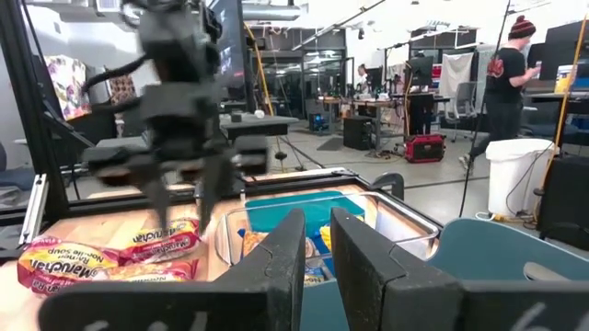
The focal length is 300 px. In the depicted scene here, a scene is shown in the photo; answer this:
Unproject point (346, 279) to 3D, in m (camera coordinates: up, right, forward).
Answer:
(-0.032, 0.015, 0.085)

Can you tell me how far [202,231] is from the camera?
0.30m

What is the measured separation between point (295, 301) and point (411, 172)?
3.62 metres

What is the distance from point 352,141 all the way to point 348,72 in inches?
58.09

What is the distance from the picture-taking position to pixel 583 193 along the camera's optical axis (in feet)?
5.12

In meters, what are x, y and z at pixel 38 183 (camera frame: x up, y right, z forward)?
(-0.036, -0.558, 0.647)

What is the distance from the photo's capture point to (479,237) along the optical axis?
0.996 ft

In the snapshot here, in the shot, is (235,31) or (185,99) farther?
(235,31)

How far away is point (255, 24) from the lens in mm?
5012

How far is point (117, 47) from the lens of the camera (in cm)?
439.5

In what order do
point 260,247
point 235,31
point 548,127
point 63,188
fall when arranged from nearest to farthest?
point 260,247 → point 63,188 → point 235,31 → point 548,127

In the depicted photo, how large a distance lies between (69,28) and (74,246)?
517.7cm

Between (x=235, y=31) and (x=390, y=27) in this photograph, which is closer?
(x=235, y=31)

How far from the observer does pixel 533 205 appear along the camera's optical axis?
7.365 ft

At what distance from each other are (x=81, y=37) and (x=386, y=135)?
15.140 feet

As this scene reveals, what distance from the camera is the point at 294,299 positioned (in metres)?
0.07

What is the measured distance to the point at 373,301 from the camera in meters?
0.07
